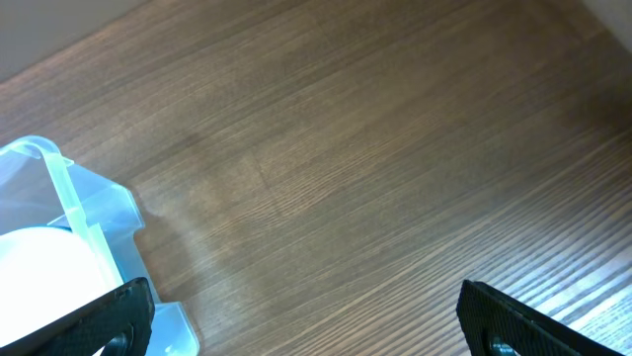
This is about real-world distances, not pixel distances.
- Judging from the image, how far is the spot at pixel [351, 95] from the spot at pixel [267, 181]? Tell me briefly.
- Looks like 15.7 cm.
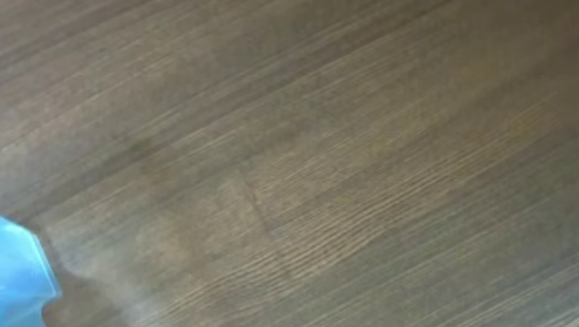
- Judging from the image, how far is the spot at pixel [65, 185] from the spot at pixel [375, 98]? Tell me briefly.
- Looks like 25.2 cm.
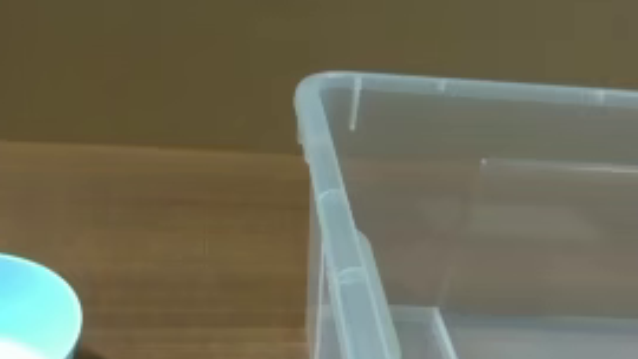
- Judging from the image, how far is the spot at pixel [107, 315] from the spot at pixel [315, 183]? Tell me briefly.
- Looks like 18.7 cm.
